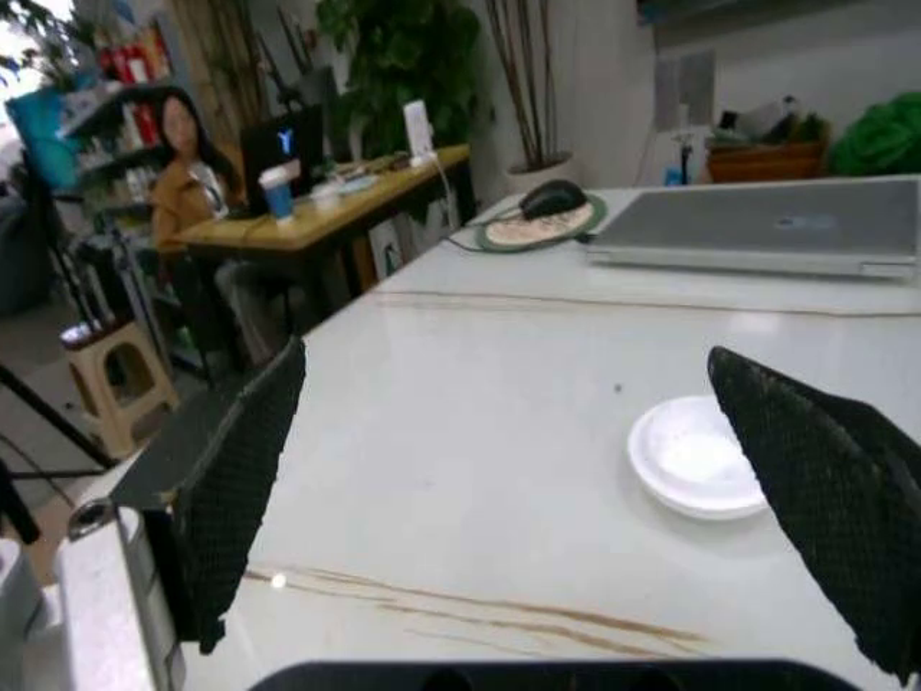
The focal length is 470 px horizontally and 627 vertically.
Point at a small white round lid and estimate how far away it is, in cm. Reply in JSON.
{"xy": [697, 458], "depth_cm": 31.9}
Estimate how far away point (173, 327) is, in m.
2.87
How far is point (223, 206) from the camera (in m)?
2.22
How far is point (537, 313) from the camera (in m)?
0.54
